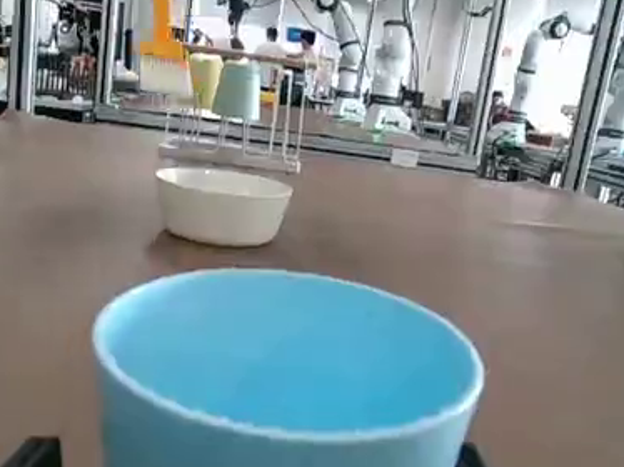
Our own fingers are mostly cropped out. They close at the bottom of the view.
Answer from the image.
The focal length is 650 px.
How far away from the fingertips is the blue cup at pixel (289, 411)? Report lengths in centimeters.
1.3 centimeters

